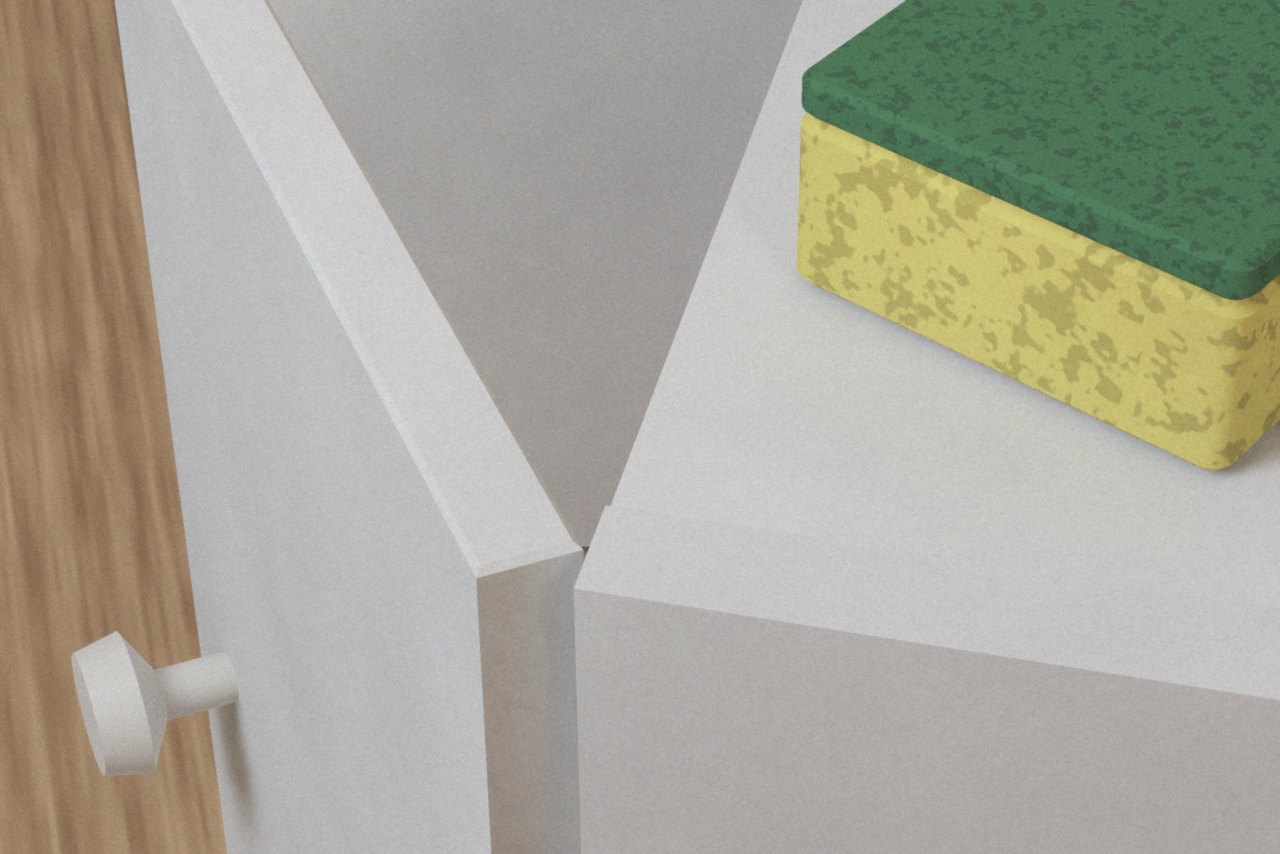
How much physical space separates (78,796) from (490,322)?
16.1 centimetres

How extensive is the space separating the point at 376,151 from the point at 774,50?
0.10 metres

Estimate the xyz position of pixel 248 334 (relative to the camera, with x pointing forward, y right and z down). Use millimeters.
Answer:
(497, -62, -15)

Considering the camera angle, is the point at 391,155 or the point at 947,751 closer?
the point at 947,751

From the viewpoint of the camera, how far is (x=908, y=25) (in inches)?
16.48

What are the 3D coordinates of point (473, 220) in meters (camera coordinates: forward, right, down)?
(0.802, -0.042, -0.052)

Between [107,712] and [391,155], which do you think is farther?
[391,155]

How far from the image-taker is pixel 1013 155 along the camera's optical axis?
39.5 cm

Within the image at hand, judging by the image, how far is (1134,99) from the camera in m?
0.41

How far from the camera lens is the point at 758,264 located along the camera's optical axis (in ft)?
1.43

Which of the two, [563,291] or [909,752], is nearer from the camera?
[909,752]

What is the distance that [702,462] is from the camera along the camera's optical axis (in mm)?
402

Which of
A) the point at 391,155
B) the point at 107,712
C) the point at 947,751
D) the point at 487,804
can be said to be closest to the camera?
the point at 947,751

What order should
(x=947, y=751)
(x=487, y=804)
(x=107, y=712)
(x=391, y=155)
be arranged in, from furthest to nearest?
(x=391, y=155) > (x=107, y=712) > (x=487, y=804) > (x=947, y=751)

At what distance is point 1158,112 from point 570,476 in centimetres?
46.8

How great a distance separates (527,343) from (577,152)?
0.06m

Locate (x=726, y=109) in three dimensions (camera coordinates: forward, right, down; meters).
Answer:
(0.789, 0.022, -0.079)

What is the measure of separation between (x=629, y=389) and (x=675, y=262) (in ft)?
0.14

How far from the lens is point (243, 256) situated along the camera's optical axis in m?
0.48

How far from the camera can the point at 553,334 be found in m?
0.83

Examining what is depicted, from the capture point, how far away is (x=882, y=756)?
38.8cm

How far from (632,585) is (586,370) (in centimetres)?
45.5

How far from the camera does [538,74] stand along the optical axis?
2.547 feet
